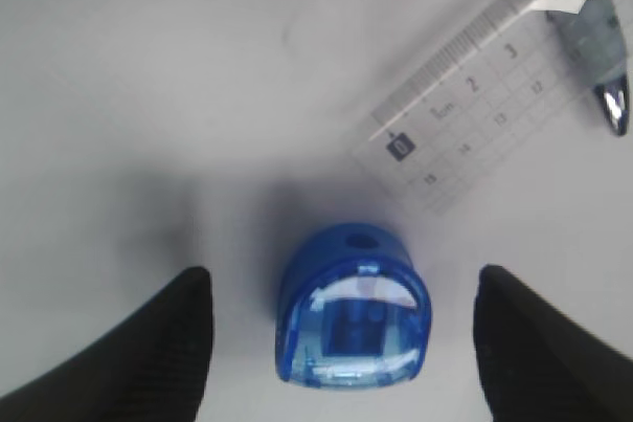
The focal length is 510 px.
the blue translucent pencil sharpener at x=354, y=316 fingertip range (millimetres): 4
